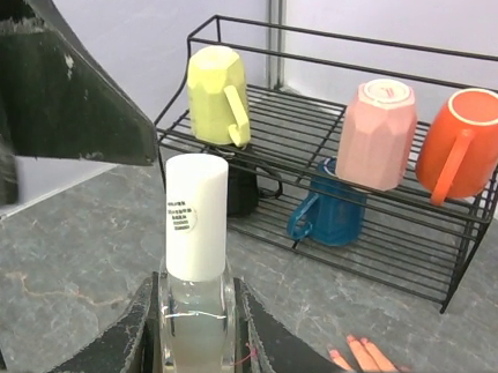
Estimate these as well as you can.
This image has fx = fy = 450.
Question: Towing the black mug seen at (246, 194) and the white cap seen at (194, 174) away from the lens together, is the black mug seen at (246, 194) the trailing one? Return JSON.
Answer: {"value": "no"}

Question: If a robot mixed up left and right and fetched what it thought was the left one of the white cap seen at (194, 174) and the blue mug seen at (333, 221) in this image, which would it bring, the blue mug seen at (333, 221) or the white cap seen at (194, 174)? Return JSON.
Answer: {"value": "the blue mug"}

Question: With x increasing rightward in the image, would sorting the list [the black mug seen at (246, 194), the blue mug seen at (333, 221)] by ascending x leave it unchanged? Return JSON.
Answer: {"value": "yes"}

Question: Stretching a string straight from the camera to each, which of the bottle seen at (198, 289) or the black mug seen at (246, 194) needs less string? Return JSON.
Answer: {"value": "the bottle"}

Question: Which would leave less of the scene visible when the robot holds it up to its camera, the yellow mug seen at (215, 81) or the bottle seen at (198, 289)? Return JSON.
Answer: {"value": "the yellow mug"}

Question: Would a negative result for the width of the yellow mug seen at (215, 81) minus the width of the bottle seen at (198, 289) indicate a calculation mistake? Return JSON.
Answer: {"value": "yes"}

